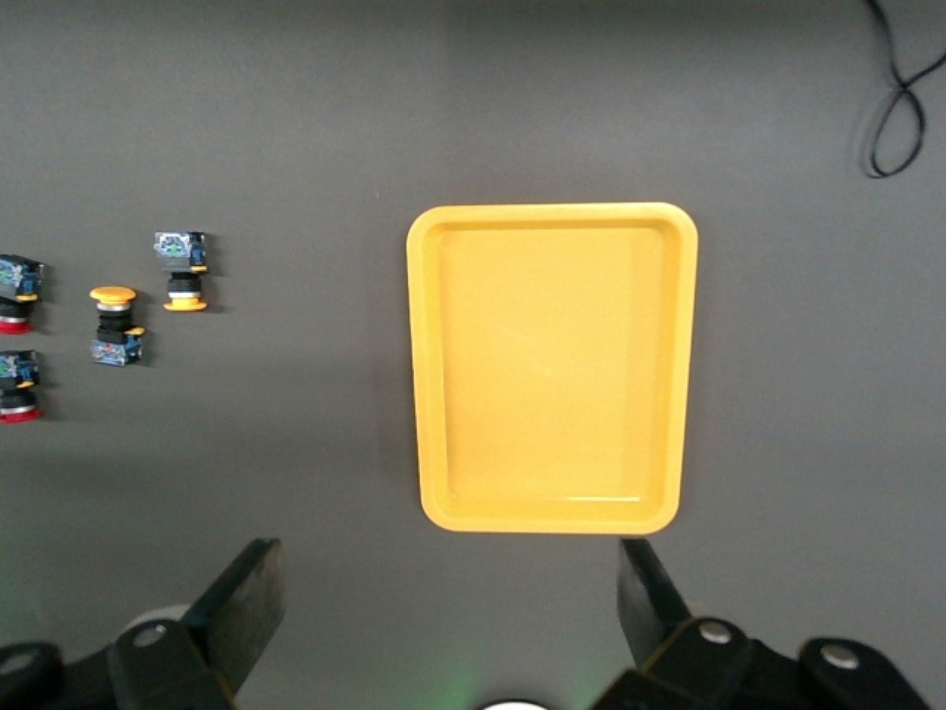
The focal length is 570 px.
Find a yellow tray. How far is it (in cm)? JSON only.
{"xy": [547, 216], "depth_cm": 51.9}
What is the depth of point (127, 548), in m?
0.68
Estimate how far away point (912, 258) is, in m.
0.53
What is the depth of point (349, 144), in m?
0.54
